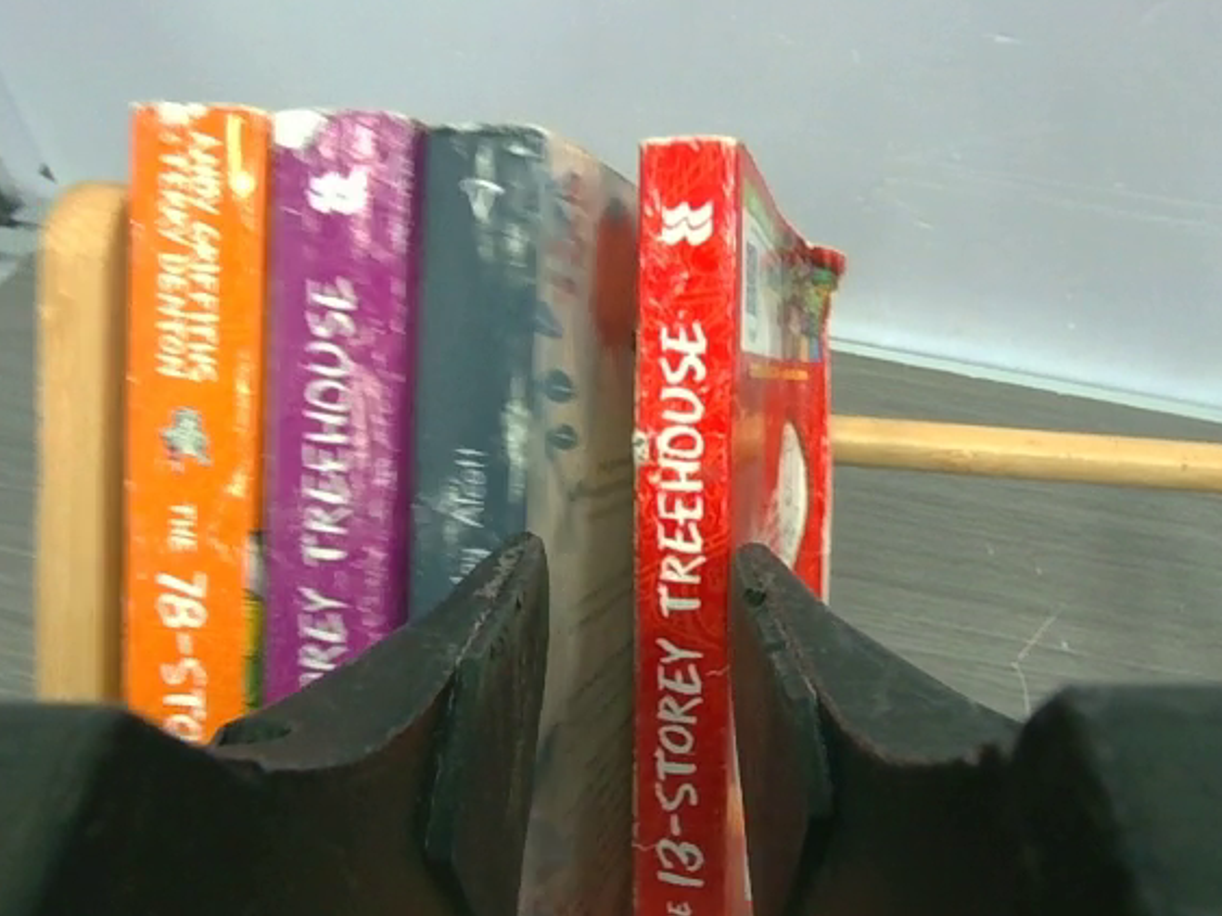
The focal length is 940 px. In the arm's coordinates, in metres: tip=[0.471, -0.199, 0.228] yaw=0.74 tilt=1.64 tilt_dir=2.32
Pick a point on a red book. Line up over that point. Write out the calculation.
Red book: at (734, 291)
Spot straight below the gripper: (632, 567)
Gap right in the image ≈ 0.012 m
Gap up in the image ≈ 0.021 m
Image right, in the arm's axes = (cos(yaw), sin(yaw)) = (cos(0.74), sin(0.74)) = (0.738, 0.674)
Image up, in the arm's axes = (-sin(yaw), cos(yaw)) = (-0.674, 0.738)
Move = gap right × image right + gap up × image up = 0.012 × (0.738, 0.674) + 0.021 × (-0.674, 0.738) = (-0.005, 0.024) m
Goal = tip + move = (0.471, -0.199) + (-0.005, 0.024) = (0.466, -0.175) m
Length of the move = √((-0.005)² + 0.024²) = 0.025 m
Lined up already (within 0.02 m)? 0.025 ≥ 0.02, so no
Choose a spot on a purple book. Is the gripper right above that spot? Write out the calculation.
Purple book: at (346, 155)
Spot straight below the gripper: (632, 567)
Gap right in the image ≈ -0.048 m
Gap up in the image ≈ 0.045 m
Image right, in the arm's axes = (cos(yaw), sin(yaw)) = (cos(0.74), sin(0.74)) = (0.738, 0.674)
Image up, in the arm's axes = (-sin(yaw), cos(yaw)) = (-0.674, 0.738)
Move = gap right × image right + gap up × image up = -0.048 × (0.738, 0.674) + 0.045 × (-0.674, 0.738) = (-0.066, 0.001) m
Goal = tip + move = (0.471, -0.199) + (-0.066, 0.001) = (0.405, -0.198) m
Length of the move = √((-0.066)² + 0.001²) = 0.066 m
Lined up (within 0.02 m)? 0.066 ≥ 0.02, so no
